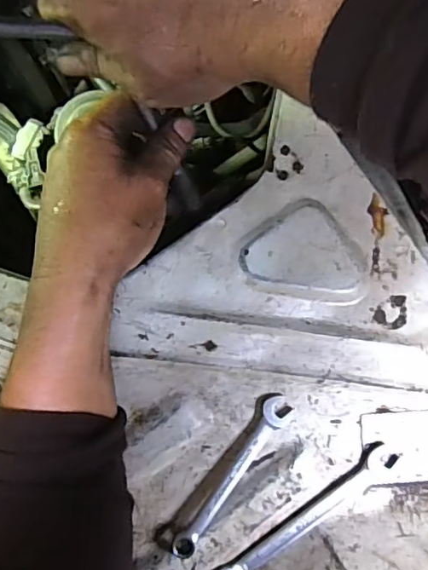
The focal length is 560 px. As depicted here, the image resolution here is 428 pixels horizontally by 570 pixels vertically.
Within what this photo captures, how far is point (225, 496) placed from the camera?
15.21 inches

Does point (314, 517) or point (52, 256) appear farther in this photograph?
point (314, 517)

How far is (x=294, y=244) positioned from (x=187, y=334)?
99 mm

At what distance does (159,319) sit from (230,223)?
8.3 cm

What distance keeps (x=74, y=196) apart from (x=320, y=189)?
0.183 metres

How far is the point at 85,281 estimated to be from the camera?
1.003 ft

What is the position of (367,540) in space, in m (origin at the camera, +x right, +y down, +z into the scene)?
(0.108, 0.179, 0.390)

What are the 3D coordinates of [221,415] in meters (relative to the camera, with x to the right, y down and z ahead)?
(0.005, 0.093, 0.397)

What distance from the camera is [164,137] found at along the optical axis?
35.7cm

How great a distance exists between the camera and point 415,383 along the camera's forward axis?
0.406 metres

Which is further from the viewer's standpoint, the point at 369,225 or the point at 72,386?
the point at 369,225

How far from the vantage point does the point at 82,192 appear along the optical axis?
1.031 ft

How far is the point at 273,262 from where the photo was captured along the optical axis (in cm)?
39.2

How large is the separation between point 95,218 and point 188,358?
0.125m

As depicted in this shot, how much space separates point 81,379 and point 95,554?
3.99 inches

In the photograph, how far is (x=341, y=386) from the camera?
1.326 ft

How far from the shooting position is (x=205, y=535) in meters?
0.383

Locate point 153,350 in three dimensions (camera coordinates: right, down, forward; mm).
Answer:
(-41, 45, 379)

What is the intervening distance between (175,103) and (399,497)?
31.4cm

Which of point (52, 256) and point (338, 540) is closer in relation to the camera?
point (52, 256)

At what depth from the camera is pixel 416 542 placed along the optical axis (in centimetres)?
38.6
